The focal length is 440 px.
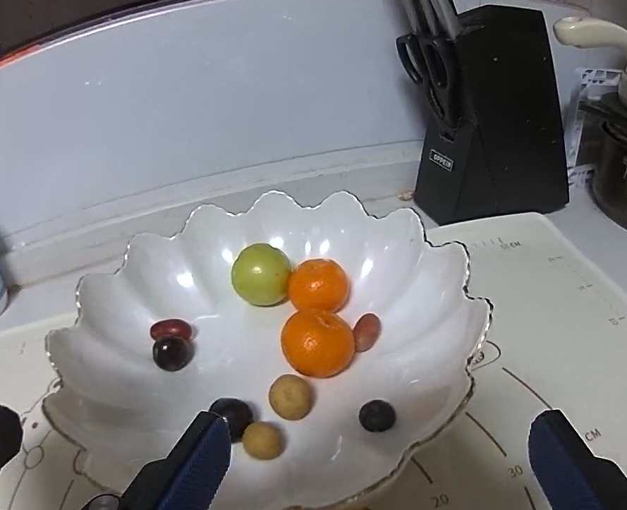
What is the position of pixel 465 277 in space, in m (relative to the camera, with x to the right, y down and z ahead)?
(0.096, 0.014, 0.264)

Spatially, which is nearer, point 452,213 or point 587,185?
point 452,213

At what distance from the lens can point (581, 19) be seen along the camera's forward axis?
0.933 feet

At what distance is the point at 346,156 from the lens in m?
0.490

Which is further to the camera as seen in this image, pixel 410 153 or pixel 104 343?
pixel 410 153

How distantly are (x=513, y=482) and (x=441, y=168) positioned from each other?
0.314 m

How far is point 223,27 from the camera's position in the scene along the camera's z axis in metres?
0.386

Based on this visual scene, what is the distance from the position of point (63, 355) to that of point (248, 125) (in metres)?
0.297

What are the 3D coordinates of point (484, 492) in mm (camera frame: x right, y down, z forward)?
(93, 133, 204)

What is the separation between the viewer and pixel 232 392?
0.282 meters

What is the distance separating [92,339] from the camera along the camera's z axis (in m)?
0.282

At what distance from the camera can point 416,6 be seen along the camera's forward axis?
1.169 ft

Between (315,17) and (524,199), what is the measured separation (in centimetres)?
29.4

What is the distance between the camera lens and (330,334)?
0.267 m

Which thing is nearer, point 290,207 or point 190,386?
point 190,386

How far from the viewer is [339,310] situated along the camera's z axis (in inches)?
13.10

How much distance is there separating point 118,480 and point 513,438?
0.744 ft

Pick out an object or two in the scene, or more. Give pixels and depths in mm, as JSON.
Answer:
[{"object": "reddish date", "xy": [367, 331], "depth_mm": 295}, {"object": "glossy red date", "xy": [172, 331], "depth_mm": 311}, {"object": "green fruit", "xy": [260, 276], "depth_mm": 331}, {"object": "white scalloped bowl", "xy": [105, 305], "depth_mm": 307}]
